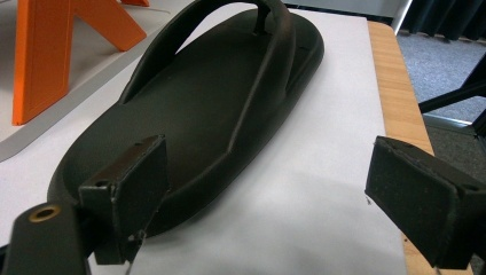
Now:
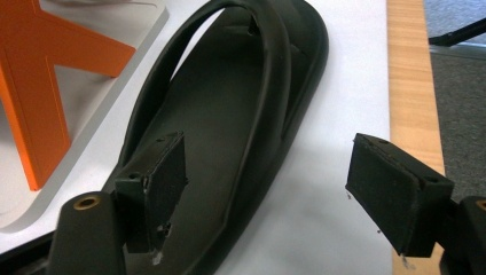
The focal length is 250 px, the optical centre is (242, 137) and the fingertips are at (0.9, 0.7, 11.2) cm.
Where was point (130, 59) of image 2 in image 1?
[140, 41]
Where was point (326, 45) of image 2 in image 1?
[322, 45]
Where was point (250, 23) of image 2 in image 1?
[255, 27]
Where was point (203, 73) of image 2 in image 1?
[209, 52]
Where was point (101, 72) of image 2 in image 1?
[113, 41]
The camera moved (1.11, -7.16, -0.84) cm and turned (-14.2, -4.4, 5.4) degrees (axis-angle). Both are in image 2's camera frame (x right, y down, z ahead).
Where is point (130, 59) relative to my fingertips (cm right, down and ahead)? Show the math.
Same point in image 1: (140, 41)
Lens distortion: small
With the camera's turn undone = (140, 41) rotated by (14.2, 4.4, -5.4) degrees = (138, -24)
Parallax in y = -24 − 59 = -83 px
Pixels from centre = -24 − 137 = -161 px
Depth = (focal length × move down − pixels from centre × move ahead) ÷ parallax = (250 × (-7.16) − (-161) × (-0.84)) ÷ (-83) = (-1790 − 135.24) ÷ (-83) = -1925.24 ÷ (-83) = 23.2 cm
Right of the camera ≈ -10.5 cm
Down from the camera ≈ -7.3 cm
From the fingertips = (right, down, depth) − fingertips = (-10.5, -7.3, 23.2) − (0.9, 0.7, 11.2) = (-11.4, -8.0, 12.0) cm
Between the fingers? no
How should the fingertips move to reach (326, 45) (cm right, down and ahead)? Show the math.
Same point in image 1: (322, 45)
Lens distortion: small
With the camera's turn undone = (322, 45) rotated by (14.2, 4.4, -5.4) degrees = (343, -48)
Parallax in y = -48 − 45 = -93 px
Pixels from centre = -48 − 137 = -185 px
Depth = (focal length × move down − pixels from centre × move ahead) ÷ parallax = (250 × (-7.16) − (-185) × (-0.84)) ÷ (-93) = (-1790 − 155.4) ÷ (-93) = -1945.4 ÷ (-93) = 20.9 cm
Right of the camera = (x − centre x) × depth ÷ focal length = (326 − 242) × 20.9 ÷ 250 = 7.0 cm
Down from the camera = (y − centre y) × depth ÷ focal length = (45 − 137) × 20.9 ÷ 250 = -7.7 cm
From the fingertips = (right, down, depth) − fingertips = (7.0, -7.7, 20.9) − (0.9, 0.7, 11.2) = (6.1, -8.4, 9.7) cm
Between the fingers? no
